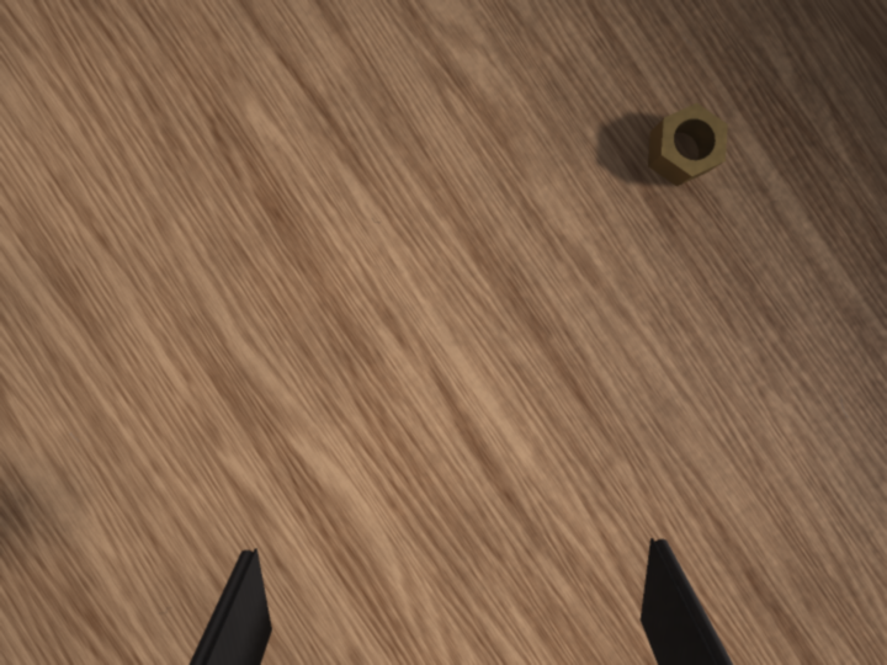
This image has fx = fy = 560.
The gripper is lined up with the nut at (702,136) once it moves 10 centimeters right and 9 centimeters up.
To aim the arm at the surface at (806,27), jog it 15 centimeters right and 13 centimeters up.
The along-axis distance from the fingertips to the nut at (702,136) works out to 15 centimeters.
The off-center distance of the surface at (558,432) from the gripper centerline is 4 centimeters right.
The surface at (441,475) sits 22 centimeters from the camera.
